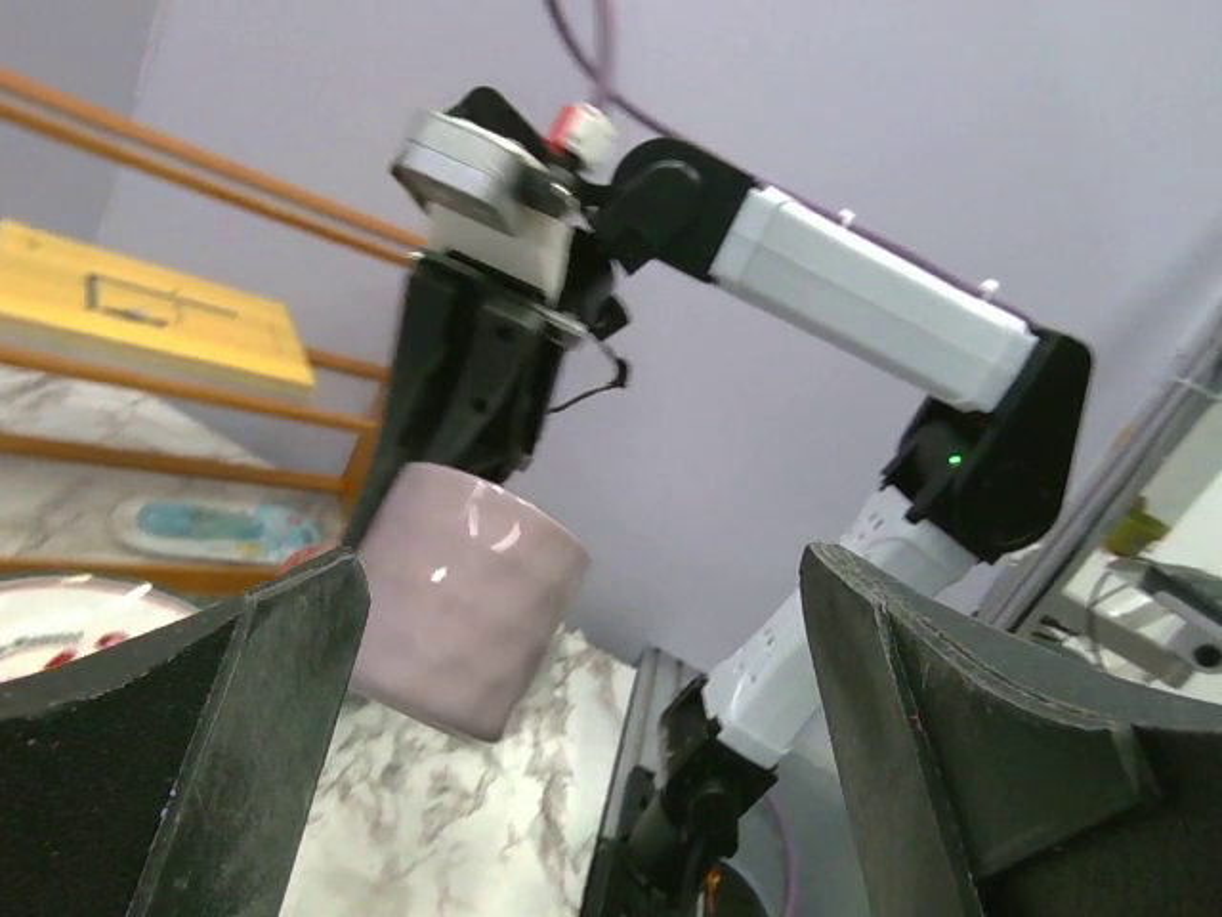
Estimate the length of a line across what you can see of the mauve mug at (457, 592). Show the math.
Physical size ≈ 8.4 cm
Edges: (399, 709), (507, 492)
Size in the image = √((507 − 399)² + (709 − 492)²) = 242 px
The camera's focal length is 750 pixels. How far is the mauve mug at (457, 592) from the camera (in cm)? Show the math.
Distance from the camera = focal length × physical size / size in the image = 750 × 8.4 / 242 = 26.0 cm
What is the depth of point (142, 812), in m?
0.079
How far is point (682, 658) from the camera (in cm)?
84.3
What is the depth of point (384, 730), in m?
0.555
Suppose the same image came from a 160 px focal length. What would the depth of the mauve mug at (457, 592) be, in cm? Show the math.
Distance from the camera = focal length × physical size / size in the image = 160 × 8.4 / 242 = 5.6 cm
